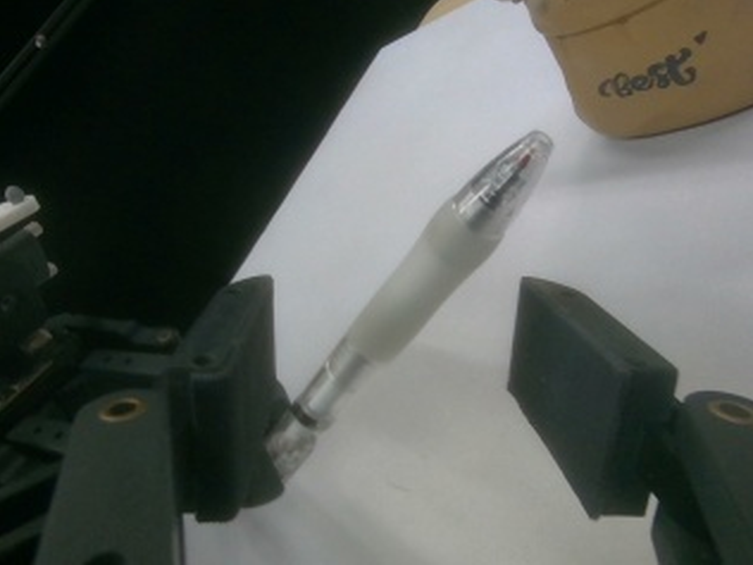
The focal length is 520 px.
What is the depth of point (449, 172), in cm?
32.0
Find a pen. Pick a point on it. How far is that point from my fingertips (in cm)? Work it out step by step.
Where the fingertips would meet: pixel (388, 309), depth: about 11.2 cm
Pen: pixel (458, 241), depth: about 8.4 cm
Forward = object depth - fingertip depth = 8.4 - 11.2 = -2.8 cm
Right of the fingertips: about 0.9 cm
Down from the fingertips: about -1.3 cm
Distance = sqrt(forward^2 + right^2 + down^2) = sqrt((-2.8)^2 + 0.9^2 + (-1.3)^2) = 3.2 cm
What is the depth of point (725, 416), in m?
0.065
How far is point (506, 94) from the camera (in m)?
0.322
